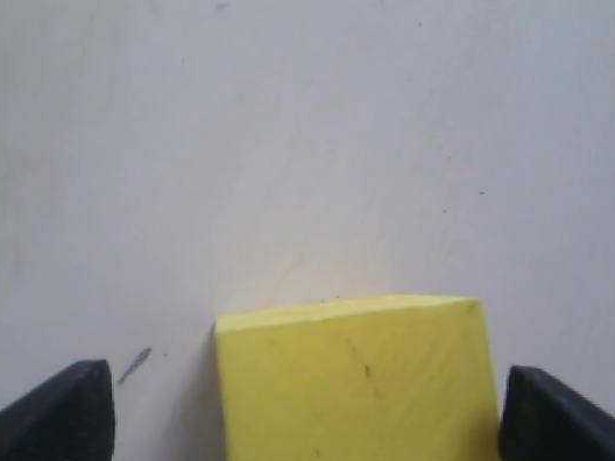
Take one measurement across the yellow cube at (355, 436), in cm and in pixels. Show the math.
True span: about 5.6 cm
Endpoints: (228, 449), (497, 422)
Span in the image = sqrt((497 - 228)^2 + (449 - 422)^2) = 270 px
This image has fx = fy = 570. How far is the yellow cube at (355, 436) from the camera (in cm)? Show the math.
Depth = focal length * true span / span in the image = 570 * 5.6 / 270 = 11.8 cm
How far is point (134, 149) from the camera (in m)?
0.178
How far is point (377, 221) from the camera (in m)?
0.187
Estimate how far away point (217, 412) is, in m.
0.176
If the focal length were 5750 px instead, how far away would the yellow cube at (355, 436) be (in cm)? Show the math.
Depth = focal length * true span / span in the image = 5750 * 5.6 / 270 = 119.3 cm
